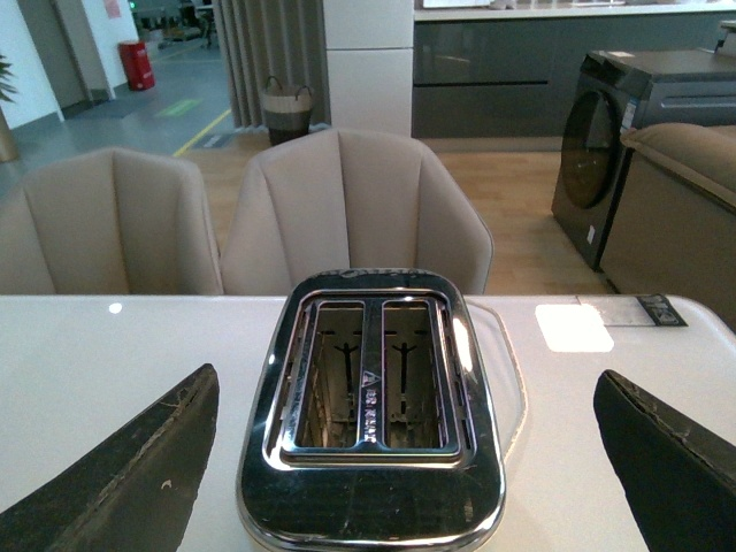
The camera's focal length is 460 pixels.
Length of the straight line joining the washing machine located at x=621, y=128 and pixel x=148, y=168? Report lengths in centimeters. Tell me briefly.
Close to 182.2 cm.
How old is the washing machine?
Can't tell from the photo
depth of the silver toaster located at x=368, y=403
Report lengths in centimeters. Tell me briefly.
Approximately 28.4 cm.
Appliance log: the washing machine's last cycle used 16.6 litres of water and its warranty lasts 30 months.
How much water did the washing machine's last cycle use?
The washing machine's last cycle used 16.6 litres of water.
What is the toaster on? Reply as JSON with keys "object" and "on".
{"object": "toaster", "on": "white table"}
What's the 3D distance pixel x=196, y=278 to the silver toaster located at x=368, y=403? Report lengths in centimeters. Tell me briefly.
Roughly 56.8 cm.
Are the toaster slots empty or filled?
Empty
